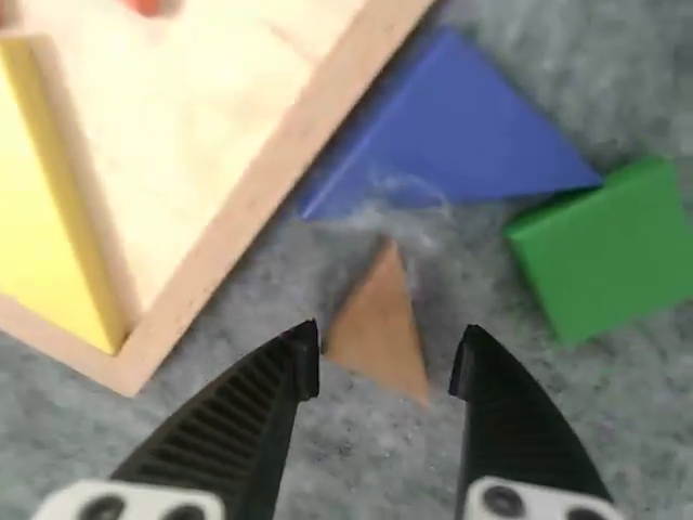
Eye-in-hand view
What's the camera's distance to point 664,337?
Relative to the camera, point 664,337 sits at a depth of 130 millimeters.

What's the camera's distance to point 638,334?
Relative to the camera, point 638,334 sits at a depth of 129 millimeters.

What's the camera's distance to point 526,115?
Relative to the camera, point 526,115 sits at a depth of 98 millimeters.

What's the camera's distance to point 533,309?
Relative to the camera, point 533,309 sits at a depth of 126 millimeters.

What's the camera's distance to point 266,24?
Relative to the camera, point 266,24 sits at a depth of 98 millimeters.

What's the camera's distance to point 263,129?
Relative to the camera, point 263,129 sits at a depth of 105 millimeters.

